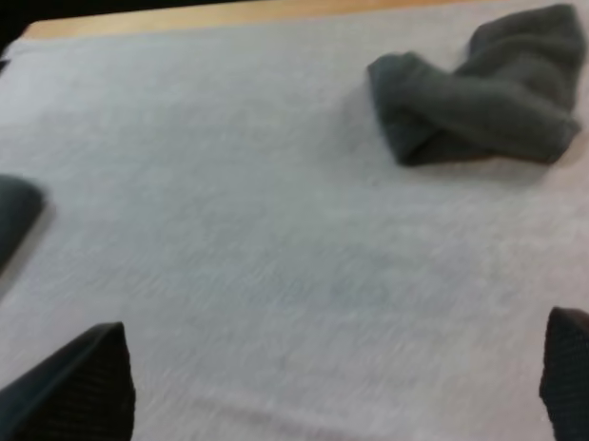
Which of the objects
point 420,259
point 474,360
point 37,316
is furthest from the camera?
point 37,316

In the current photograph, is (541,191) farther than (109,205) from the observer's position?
No

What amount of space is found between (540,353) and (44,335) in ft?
1.364

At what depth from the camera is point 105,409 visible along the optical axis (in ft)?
0.304

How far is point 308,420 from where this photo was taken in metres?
0.409

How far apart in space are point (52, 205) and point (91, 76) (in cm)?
20.2

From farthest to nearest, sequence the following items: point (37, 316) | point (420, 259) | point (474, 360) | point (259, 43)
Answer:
point (259, 43)
point (37, 316)
point (420, 259)
point (474, 360)

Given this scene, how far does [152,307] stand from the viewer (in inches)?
20.05

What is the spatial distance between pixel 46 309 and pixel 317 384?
0.280 metres

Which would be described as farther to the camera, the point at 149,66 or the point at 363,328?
the point at 149,66

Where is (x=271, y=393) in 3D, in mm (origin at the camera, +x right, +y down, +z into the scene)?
(-17, 128, 430)

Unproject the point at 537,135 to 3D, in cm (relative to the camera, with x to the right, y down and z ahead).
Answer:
(18.8, -6.6, 45.1)

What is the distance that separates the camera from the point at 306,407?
0.415 m

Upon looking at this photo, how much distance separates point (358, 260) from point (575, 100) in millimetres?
233

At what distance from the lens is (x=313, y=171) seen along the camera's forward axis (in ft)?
1.785

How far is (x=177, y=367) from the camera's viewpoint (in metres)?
0.467

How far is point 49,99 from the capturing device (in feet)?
2.453

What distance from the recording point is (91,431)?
0.088 meters

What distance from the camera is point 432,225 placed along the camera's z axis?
0.470 m

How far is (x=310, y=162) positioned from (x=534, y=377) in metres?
0.273

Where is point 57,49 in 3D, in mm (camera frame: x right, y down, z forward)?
(-322, -232, 805)

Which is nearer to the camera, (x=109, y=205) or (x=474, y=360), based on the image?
(x=474, y=360)

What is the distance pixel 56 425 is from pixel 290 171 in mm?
481
